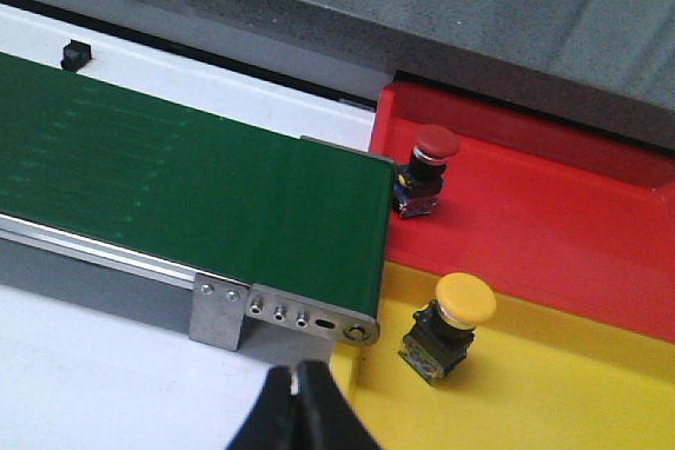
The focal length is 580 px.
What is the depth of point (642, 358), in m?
0.430
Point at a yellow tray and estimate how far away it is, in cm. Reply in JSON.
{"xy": [542, 444], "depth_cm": 38.3}
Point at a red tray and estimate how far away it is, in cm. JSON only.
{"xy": [555, 211], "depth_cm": 55.0}
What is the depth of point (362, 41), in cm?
55.3
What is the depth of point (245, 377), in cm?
37.9
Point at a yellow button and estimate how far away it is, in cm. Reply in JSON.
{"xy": [467, 299], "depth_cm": 35.3}
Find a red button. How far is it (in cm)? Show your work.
Location: (437, 141)
Endpoints: (416, 141), (458, 141)
Apparent size = 458 - 416 = 42 px
Real size ~ 3.5 cm
Depth = focal length * real size / apparent size = 580 * 3.5 / 42 = 48.3 cm
